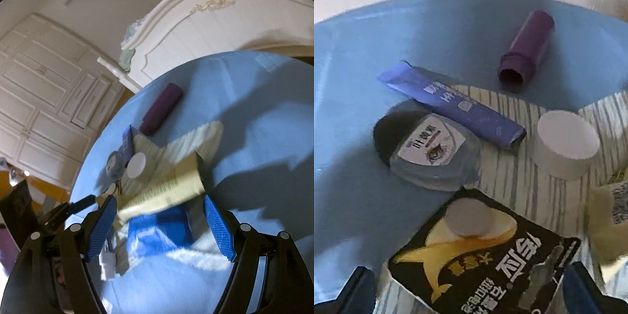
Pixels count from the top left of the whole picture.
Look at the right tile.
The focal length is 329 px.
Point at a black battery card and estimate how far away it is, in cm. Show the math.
Position in the image: (484, 275)
Edge pixels: (414, 235), (549, 303)
Size in pixels = sqrt((549 - 414)^2 + (303 - 235)^2) = 151 px
True size: about 6.3 cm
Depth = focal length * true size / size in pixels = 329 * 6.3 / 151 = 13.7 cm
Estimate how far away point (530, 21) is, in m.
0.22
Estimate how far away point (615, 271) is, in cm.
13.3
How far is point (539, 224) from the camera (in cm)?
14.4
